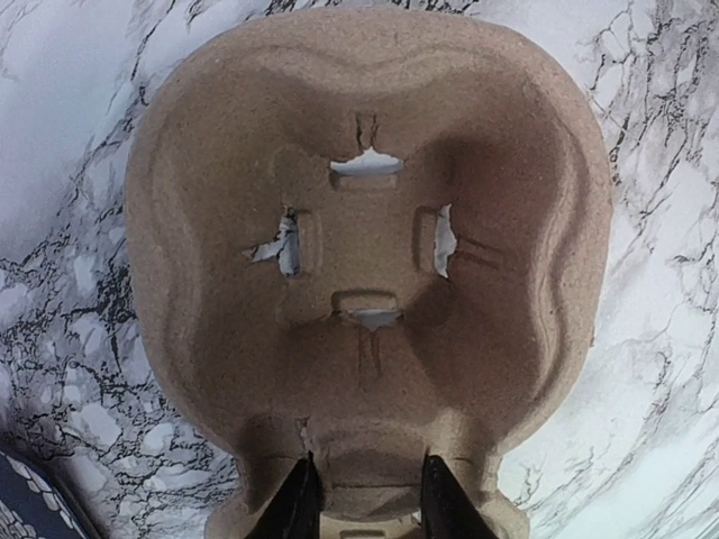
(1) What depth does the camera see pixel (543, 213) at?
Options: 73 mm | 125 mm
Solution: 73 mm
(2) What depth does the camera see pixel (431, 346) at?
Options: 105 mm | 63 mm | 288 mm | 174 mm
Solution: 105 mm
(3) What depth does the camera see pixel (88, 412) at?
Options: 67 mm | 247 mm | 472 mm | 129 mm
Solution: 129 mm
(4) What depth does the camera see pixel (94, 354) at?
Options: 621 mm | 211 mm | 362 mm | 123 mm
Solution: 123 mm
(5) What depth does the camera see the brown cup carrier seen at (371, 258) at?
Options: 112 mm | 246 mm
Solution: 112 mm
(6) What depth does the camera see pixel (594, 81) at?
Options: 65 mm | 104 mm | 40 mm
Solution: 104 mm
